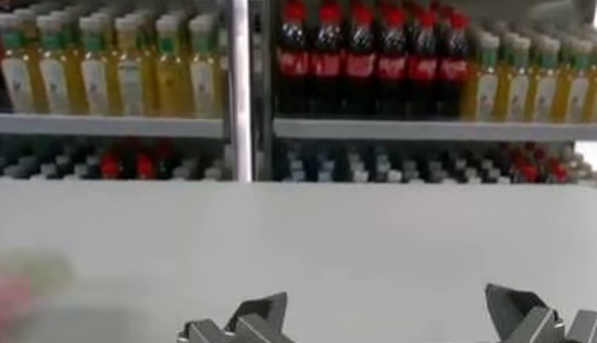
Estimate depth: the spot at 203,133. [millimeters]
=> 1133 millimeters.
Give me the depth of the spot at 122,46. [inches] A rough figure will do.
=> 44 inches.
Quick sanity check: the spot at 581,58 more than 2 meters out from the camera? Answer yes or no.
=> No.
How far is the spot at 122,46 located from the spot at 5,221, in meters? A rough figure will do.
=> 0.68 meters.
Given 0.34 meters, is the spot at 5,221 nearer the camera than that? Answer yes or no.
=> No.
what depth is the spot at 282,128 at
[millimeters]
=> 1120 millimeters.
